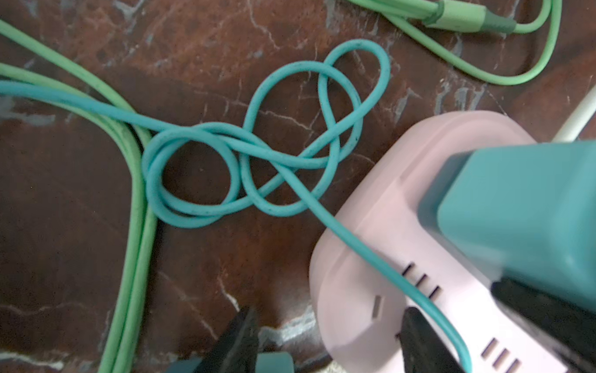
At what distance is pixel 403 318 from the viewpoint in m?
0.09

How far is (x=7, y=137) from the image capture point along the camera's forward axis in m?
0.11

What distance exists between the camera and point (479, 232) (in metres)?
0.07

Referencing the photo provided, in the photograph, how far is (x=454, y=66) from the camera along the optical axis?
123mm

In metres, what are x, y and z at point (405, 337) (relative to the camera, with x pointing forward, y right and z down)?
(0.090, 0.033, 0.042)

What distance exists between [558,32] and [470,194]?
0.415 feet

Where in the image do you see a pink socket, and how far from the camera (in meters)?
[348, 286], 0.094 meters

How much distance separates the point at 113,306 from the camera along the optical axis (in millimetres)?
119

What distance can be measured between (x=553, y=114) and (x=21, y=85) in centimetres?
21.8

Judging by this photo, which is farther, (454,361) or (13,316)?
(13,316)

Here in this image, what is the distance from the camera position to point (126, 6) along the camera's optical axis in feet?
0.35

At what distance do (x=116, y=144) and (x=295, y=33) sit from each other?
0.08 metres

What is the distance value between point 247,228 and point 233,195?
0.58 inches

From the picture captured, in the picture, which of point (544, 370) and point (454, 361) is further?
point (544, 370)

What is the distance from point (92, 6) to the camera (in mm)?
107

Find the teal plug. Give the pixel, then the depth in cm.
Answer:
(538,223), 5.1 cm

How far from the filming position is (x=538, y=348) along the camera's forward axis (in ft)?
0.34

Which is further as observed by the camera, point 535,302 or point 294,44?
point 294,44

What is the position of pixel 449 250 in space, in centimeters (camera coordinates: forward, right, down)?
(9.2, 4.9, 1.9)
